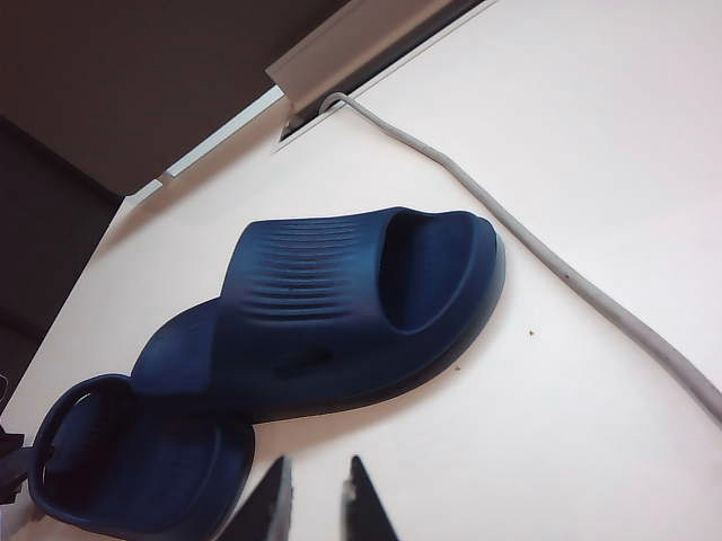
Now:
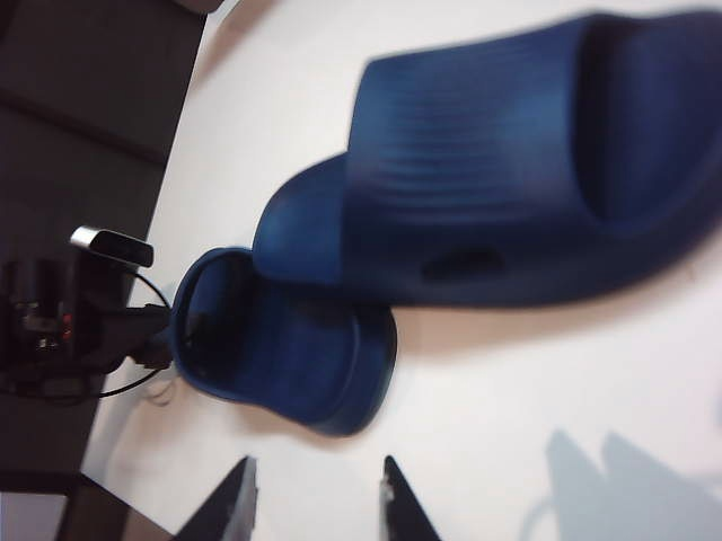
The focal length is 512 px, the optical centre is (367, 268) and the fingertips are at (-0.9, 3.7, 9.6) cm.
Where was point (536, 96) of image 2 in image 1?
[359, 248]
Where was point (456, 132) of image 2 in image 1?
[306, 267]
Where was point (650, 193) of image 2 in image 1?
[426, 311]
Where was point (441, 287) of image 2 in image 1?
[290, 385]
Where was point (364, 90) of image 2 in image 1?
[244, 239]
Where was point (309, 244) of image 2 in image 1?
[183, 364]
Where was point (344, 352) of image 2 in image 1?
[203, 463]
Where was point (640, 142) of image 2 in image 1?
[425, 284]
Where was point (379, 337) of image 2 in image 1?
[238, 446]
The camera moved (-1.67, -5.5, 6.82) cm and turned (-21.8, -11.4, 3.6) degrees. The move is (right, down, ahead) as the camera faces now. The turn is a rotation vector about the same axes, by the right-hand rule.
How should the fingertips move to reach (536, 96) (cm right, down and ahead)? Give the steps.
Match in image 1: (359, 248)
Lens distortion: small
With the camera's turn undone = (359, 248) rotated by (21.8, 11.4, -3.6) degrees = (459, 34)
Parallax in x = 459 - 536 = -77 px
Pixels from centre = 459 - 367 = 92 px
Depth = (focal length * move right - pixels from centre * move ahead) / parallax = (512 * (-1.67) - 92 * 6.82) / (-77) = (-855.04 - 627.44) / (-77) = -1482.48 / (-77) = 19.3 cm
Right of the camera = (x - centre x) * depth / focal length = (536 - 367) * 19.3 / 512 = 6.4 cm
Down from the camera = (y - centre y) * depth / focal length = (96 - 268) * 19.3 / 512 = -6.5 cm
From the fingertips = (right, down, depth) - fingertips = (6.4, -6.5, 19.3) - (-0.9, 3.7, 9.6) = (7.3, -10.2, 9.7) cm
Would closing now pinch that exact spot? no
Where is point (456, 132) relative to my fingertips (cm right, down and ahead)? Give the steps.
Match in image 1: (306, 267)
Lens distortion: small
With the camera's turn undone = (306, 267) rotated by (21.8, 11.4, -3.6) degrees = (402, 63)
Parallax in y = 63 - 132 = -69 px
Pixels from centre = 63 - 268 = -205 px
Depth = (focal length * move down - pixels from centre * move ahead) / parallax = (512 * (-5.5) - (-205) * 6.82) / (-69) = (-2816 - (-1398.1)) / (-69) = -1417.9 / (-69) = 20.5 cm
Right of the camera = (x - centre x) * depth / focal length = (456 - 367) * 20.5 / 512 = 3.6 cm
Down from the camera = (y - centre y) * depth / focal length = (132 - 268) * 20.5 / 512 = -5.4 cm
From the fingertips = (right, down, depth) - fingertips = (3.6, -5.4, 20.5) - (-0.9, 3.7, 9.6) = (4.5, -9.1, 10.9) cm
Would closing now pinch that exact spot? no
